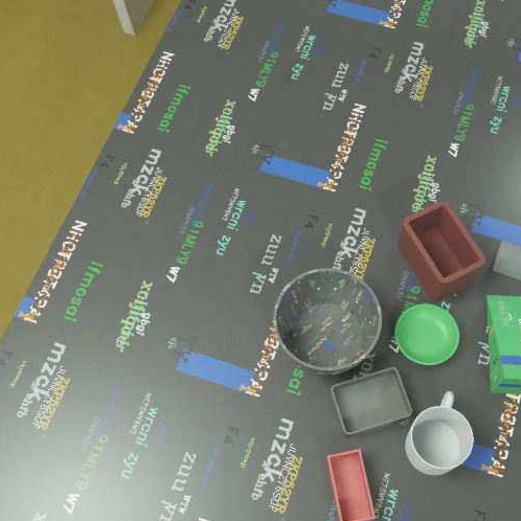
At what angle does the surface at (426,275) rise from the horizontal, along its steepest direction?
90 deg.
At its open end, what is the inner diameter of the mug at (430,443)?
7 cm.
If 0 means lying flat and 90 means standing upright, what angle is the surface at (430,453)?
0 deg.
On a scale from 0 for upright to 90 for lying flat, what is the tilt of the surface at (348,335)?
90 deg.
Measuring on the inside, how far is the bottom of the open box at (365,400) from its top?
2 cm.
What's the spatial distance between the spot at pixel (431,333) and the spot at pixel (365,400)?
13 cm.
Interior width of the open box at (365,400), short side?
6 cm.
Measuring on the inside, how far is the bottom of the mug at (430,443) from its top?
7 cm.
